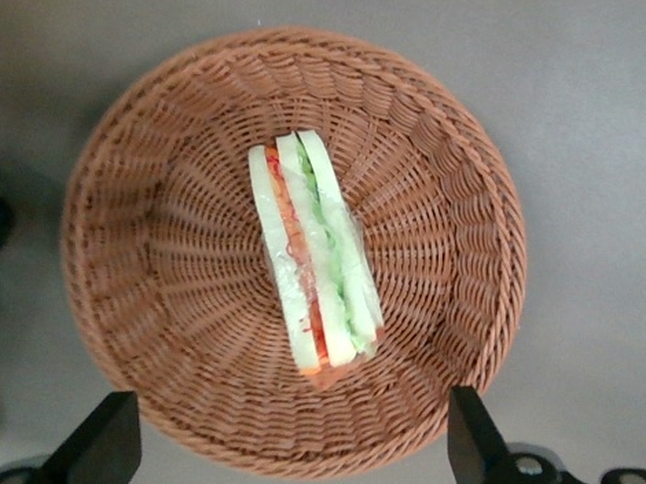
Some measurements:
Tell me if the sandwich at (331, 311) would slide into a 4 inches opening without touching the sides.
yes

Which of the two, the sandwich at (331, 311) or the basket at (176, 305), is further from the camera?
the basket

